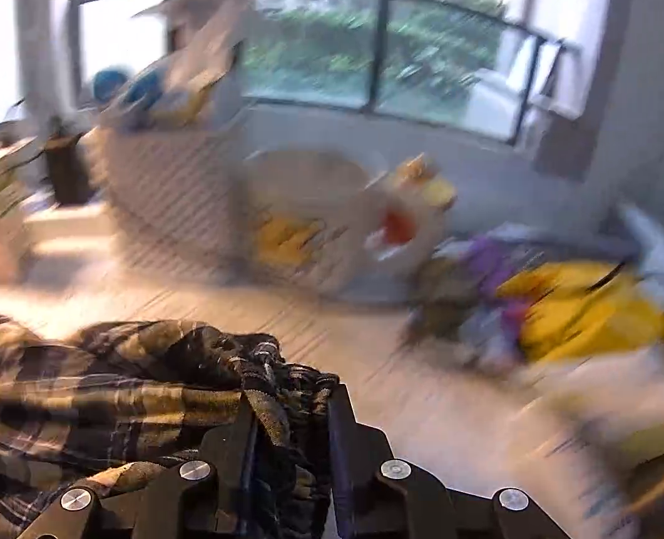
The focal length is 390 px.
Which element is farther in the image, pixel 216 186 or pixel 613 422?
pixel 216 186

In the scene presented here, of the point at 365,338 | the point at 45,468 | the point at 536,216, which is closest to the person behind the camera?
the point at 45,468

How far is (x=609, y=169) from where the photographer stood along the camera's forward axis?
1.49 m

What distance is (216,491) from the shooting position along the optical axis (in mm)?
64

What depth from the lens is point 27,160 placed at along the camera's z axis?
0.756 feet

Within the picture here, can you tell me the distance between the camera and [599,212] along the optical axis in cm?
161.1

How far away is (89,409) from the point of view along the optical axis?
118 millimetres

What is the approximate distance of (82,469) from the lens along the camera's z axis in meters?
0.10

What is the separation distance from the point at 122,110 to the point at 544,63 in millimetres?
2009

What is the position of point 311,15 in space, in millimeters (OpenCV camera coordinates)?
(-59, -1130, 1441)

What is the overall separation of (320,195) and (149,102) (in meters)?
0.11

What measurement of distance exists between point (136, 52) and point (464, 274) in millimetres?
1934

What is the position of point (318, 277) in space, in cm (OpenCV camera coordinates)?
(-0.9, 0.5, 24.6)

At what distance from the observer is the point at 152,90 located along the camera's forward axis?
7.23 inches

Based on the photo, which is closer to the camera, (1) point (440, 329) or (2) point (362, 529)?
(2) point (362, 529)

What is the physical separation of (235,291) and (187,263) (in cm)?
3.7

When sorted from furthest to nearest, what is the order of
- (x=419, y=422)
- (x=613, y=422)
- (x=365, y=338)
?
(x=365, y=338) → (x=419, y=422) → (x=613, y=422)

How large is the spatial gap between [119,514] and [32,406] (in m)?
0.11

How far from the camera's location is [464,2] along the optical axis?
1402mm

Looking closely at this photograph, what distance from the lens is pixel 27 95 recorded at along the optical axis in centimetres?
133.7

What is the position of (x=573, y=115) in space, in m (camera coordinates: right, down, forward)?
(1.154, -0.743, 1.457)

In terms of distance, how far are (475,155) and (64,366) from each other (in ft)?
5.91

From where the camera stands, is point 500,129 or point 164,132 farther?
point 500,129
